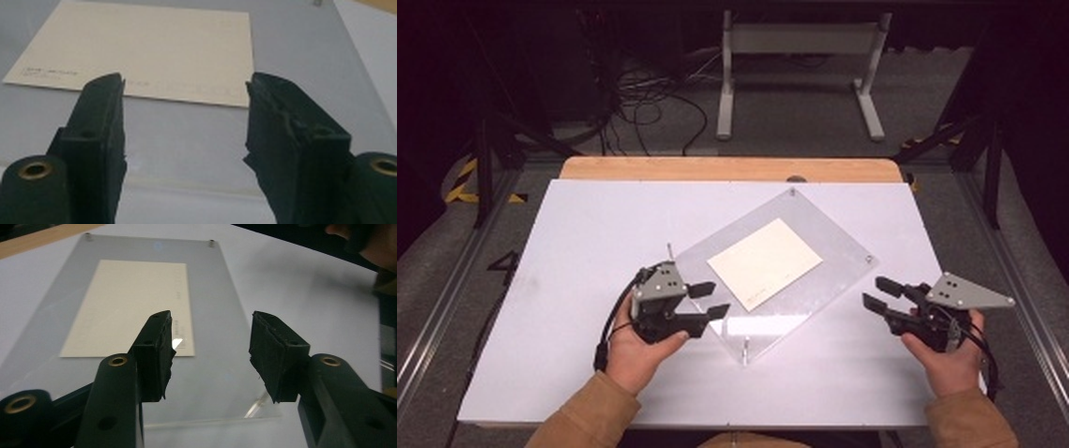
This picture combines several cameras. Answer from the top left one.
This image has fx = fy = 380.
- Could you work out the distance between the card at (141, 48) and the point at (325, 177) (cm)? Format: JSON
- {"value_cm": 25.5}
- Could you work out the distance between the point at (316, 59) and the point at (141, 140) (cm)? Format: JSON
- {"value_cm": 16.6}
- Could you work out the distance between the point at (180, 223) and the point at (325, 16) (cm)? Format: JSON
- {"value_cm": 26.4}
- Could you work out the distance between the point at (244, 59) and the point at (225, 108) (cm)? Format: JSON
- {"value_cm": 6.2}
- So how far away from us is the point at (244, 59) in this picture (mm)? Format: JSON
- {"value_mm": 314}
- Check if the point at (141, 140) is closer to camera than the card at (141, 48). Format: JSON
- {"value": true}
